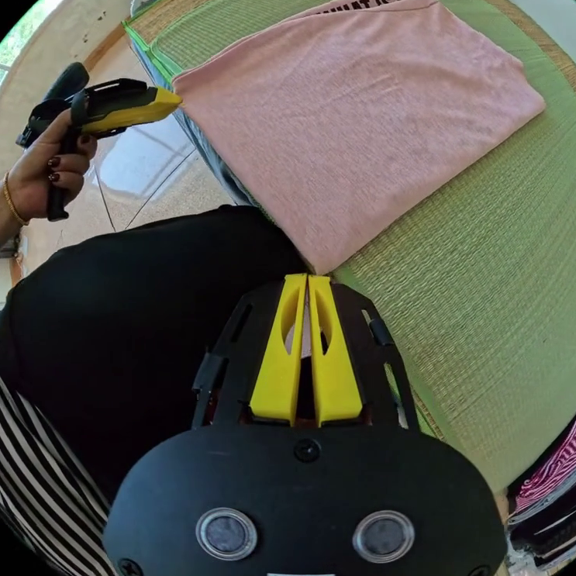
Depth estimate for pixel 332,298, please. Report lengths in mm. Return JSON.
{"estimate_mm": 100}

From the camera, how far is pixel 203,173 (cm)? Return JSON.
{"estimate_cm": 79}

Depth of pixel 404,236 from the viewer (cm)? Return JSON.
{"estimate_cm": 18}

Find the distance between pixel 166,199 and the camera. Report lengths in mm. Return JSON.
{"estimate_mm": 834}

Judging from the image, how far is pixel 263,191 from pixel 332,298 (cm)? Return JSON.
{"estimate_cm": 13}

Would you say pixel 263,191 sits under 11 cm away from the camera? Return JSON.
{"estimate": false}

